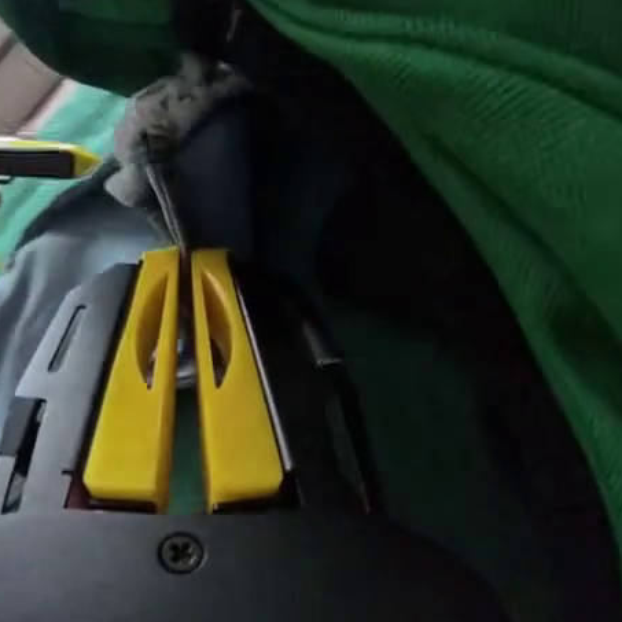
Camera-to-point at (224, 448) range (centimetres)? No need to be exact.
Maybe 7 cm.
Out of the point at (117, 544) and the point at (129, 411), which one is the farther away?
Looks like the point at (129, 411).
Give me the range from the camera to the point at (224, 584). [centimetres] No need to be exact.
The point at (224, 584) sits about 5 cm away.
Between the point at (261, 562) and the point at (253, 429), what's closest to the camera?
The point at (261, 562) is in front.
Checking: how far is the point at (203, 578) from my camera right now (centimetres)? No need to be exact.
Roughly 4 cm.
I need the actual distance from the point at (253, 429) to the point at (224, 584), not the on-screen one. [centimetres] No need to be exact.
It's about 3 cm.
How far apart are the point at (129, 411) and the point at (261, 562) in real space, point to point (centimetres)? No need to be exact.
It's about 4 cm.
